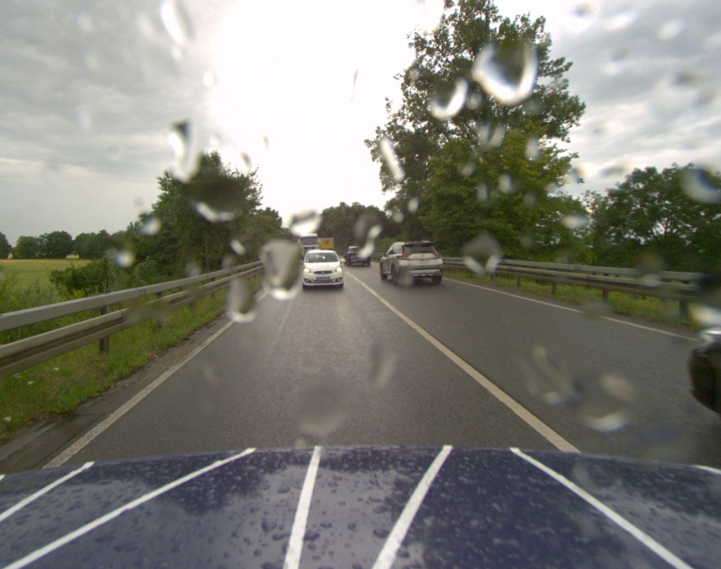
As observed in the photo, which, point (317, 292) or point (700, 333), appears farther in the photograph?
point (317, 292)

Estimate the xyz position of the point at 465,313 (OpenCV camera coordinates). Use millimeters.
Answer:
(2442, 670, 9703)

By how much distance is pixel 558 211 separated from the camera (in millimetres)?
22751

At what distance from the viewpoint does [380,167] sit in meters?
47.9

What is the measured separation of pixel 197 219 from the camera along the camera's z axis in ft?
76.2

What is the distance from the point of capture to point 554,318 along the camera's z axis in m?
8.84

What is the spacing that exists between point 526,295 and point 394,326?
601cm

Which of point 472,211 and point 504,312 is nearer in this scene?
point 504,312

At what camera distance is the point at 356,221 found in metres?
77.7

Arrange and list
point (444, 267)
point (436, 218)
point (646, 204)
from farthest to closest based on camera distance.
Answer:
point (646, 204)
point (436, 218)
point (444, 267)

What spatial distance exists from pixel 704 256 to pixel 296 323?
3528 centimetres

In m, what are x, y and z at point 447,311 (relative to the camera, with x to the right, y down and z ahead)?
(2.08, 0.64, 10.02)

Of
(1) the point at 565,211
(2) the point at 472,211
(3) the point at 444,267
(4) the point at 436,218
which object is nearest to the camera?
(3) the point at 444,267

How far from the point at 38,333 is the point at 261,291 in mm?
11110

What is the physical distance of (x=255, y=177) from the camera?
26471mm

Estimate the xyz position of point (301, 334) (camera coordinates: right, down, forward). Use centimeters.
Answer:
(-124, 99, 757)

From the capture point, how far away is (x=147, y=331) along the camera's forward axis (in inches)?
285

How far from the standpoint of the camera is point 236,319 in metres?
9.41

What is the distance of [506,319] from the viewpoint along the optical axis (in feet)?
29.5

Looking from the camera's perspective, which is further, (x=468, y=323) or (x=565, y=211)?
(x=565, y=211)

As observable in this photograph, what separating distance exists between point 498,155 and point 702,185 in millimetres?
19706

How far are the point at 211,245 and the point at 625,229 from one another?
36.7 metres

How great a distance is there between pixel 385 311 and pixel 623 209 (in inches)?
1287
